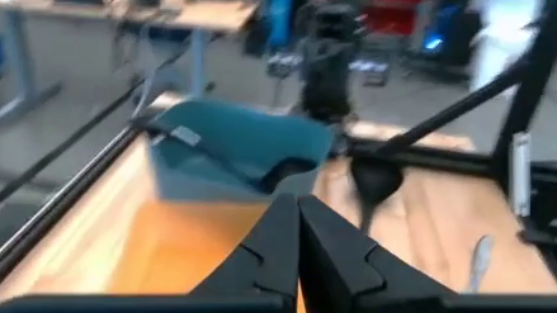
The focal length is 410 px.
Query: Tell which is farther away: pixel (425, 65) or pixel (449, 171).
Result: pixel (425, 65)
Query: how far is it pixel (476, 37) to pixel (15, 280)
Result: roughly 12.6 feet
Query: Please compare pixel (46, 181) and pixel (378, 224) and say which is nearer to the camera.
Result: pixel (378, 224)
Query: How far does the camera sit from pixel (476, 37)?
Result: roughly 11.7 feet
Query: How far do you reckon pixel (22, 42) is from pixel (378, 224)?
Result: roughly 9.0 feet
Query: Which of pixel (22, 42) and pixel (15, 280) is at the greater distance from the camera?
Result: pixel (22, 42)
